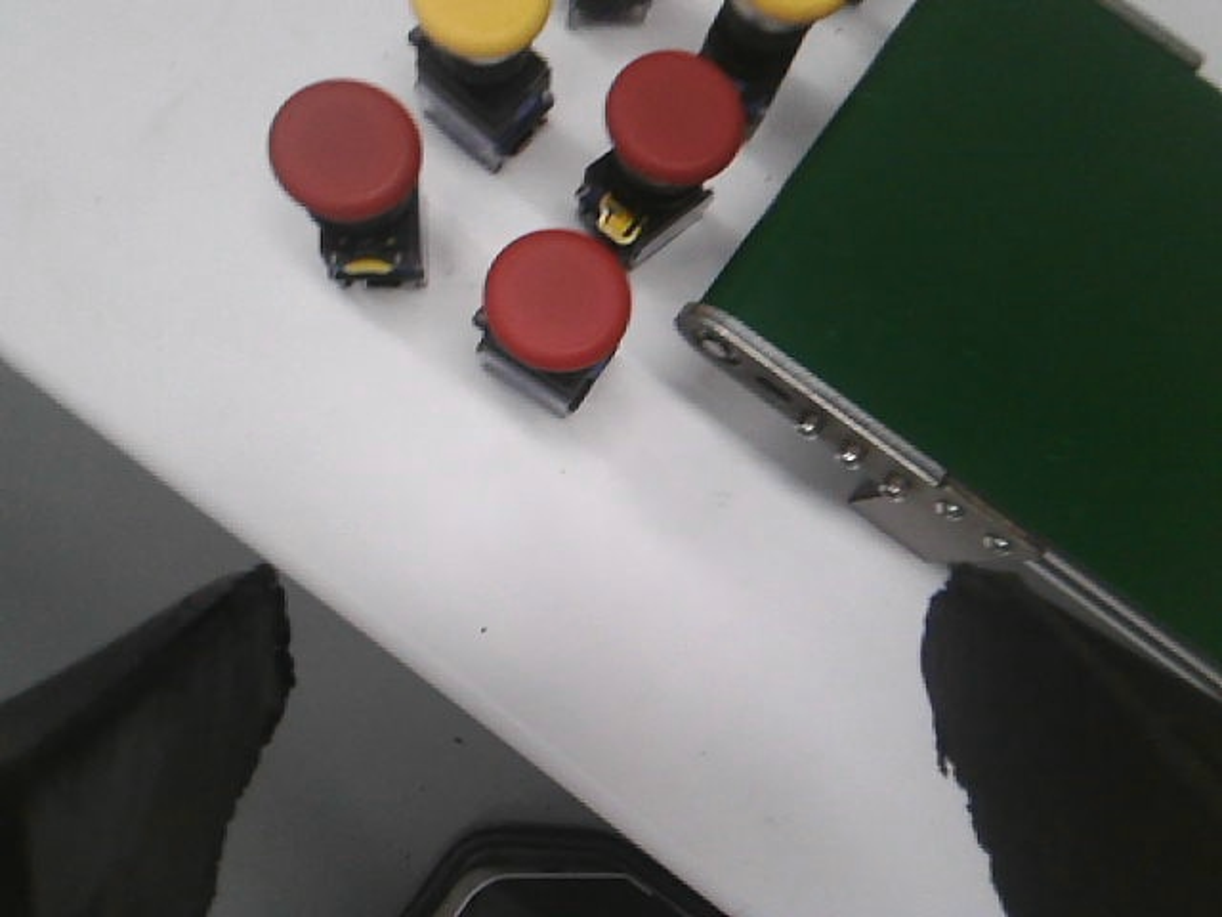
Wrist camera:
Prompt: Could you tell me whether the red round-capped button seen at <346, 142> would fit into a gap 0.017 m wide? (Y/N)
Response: N

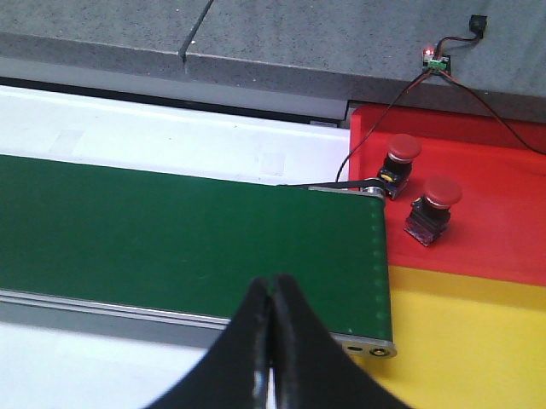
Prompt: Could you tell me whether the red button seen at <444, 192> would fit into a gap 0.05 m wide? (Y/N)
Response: Y

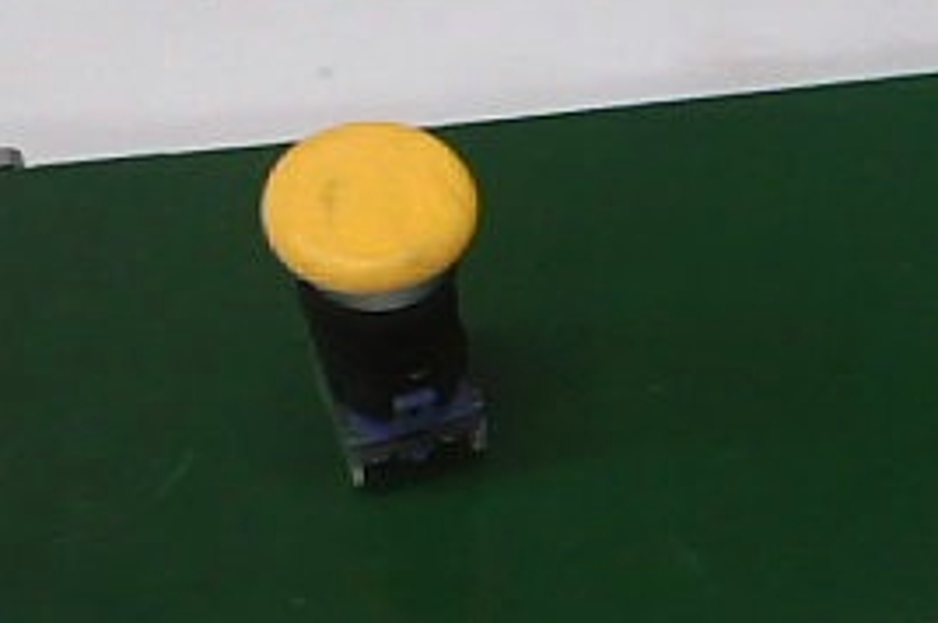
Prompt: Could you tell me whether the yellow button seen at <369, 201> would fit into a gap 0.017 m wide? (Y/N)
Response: N

